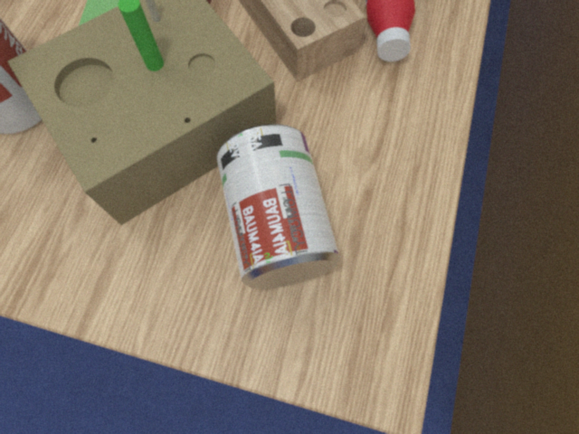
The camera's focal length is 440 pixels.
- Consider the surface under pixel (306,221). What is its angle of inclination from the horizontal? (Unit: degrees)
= 26
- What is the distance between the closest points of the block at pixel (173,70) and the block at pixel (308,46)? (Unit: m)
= 0.046
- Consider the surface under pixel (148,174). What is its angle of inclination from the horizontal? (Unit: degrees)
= 90
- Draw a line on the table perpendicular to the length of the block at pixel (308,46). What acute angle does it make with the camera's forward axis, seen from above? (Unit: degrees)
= 59
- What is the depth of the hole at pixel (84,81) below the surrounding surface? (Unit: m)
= 0.008
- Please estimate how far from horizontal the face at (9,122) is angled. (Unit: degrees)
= 90
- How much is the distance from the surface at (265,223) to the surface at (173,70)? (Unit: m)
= 0.148
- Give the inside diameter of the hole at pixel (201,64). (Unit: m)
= 0.021
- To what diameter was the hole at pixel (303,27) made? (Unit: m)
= 0.022
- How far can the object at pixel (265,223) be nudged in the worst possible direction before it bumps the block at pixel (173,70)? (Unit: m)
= 0.012
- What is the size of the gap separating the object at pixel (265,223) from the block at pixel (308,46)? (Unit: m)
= 0.084
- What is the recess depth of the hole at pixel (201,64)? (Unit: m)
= 0.003
